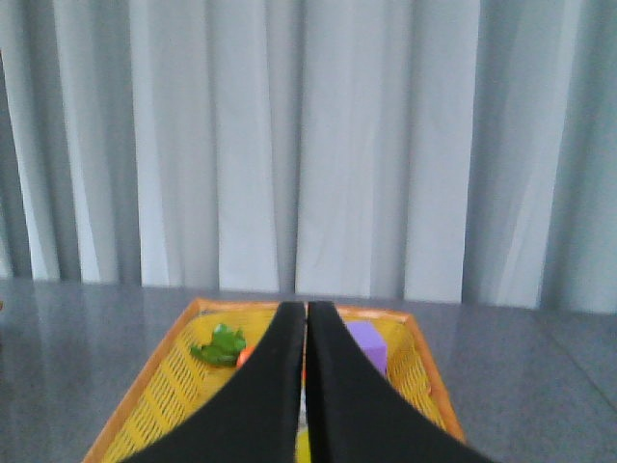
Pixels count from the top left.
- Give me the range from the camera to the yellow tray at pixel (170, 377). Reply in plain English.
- 48.1 cm or so.
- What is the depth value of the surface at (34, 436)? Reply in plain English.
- I'd estimate 46.9 cm.
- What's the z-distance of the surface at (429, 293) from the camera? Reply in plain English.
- Approximately 79.6 cm.
